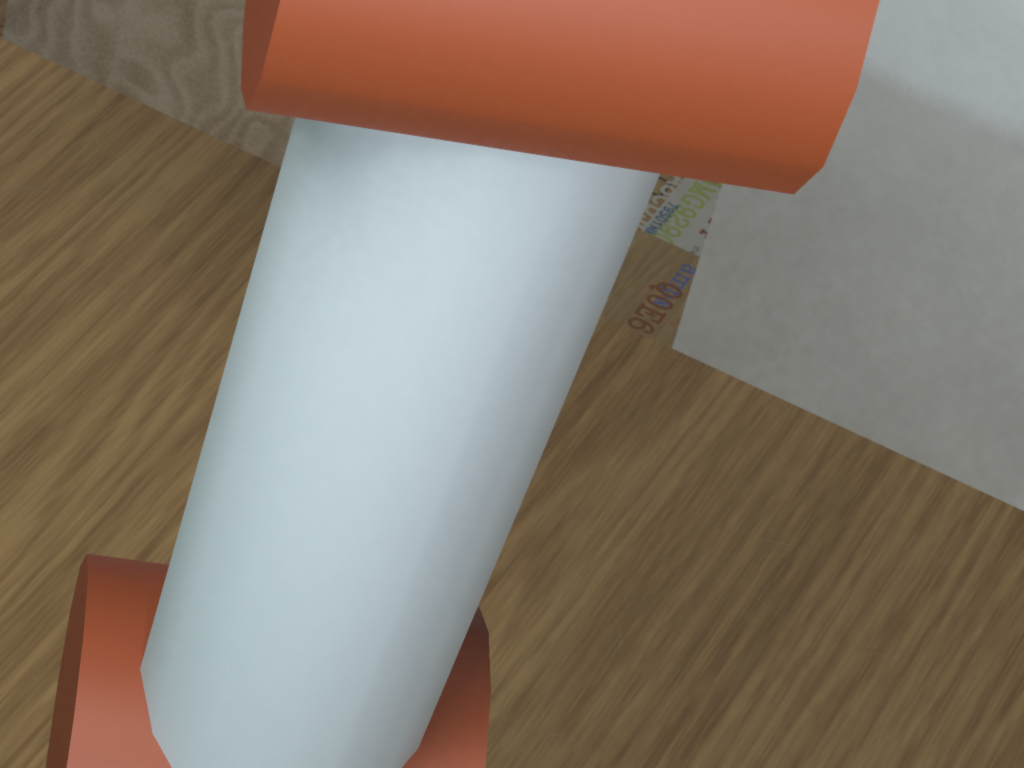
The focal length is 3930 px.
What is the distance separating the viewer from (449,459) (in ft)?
2.57

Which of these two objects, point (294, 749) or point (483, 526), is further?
point (294, 749)

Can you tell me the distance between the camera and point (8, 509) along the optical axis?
1.28m

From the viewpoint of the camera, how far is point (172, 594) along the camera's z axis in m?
0.89

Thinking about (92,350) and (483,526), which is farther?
(92,350)

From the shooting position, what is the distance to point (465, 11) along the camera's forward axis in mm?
650

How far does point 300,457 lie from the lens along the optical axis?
0.80m

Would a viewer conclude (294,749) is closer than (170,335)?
Yes

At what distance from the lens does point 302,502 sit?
807mm

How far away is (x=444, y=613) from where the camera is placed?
850 millimetres

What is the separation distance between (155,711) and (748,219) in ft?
3.66

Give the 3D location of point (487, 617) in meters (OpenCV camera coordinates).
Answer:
(-0.008, 0.077, 1.292)

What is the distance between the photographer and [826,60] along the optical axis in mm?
659

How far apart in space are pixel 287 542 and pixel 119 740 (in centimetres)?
12.1

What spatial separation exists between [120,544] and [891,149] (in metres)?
0.75

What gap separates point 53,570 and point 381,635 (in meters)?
0.44

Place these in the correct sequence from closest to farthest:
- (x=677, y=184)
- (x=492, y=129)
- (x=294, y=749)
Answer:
1. (x=492, y=129)
2. (x=294, y=749)
3. (x=677, y=184)

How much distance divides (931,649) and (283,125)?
1.30 m

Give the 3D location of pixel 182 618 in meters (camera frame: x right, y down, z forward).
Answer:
(-0.074, 0.052, 0.879)

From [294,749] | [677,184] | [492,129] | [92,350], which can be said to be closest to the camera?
[492,129]

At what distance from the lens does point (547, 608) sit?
4.271ft

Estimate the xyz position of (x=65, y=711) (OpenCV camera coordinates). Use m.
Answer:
(-0.109, 0.080, 0.956)

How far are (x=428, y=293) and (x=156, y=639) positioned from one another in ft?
0.66
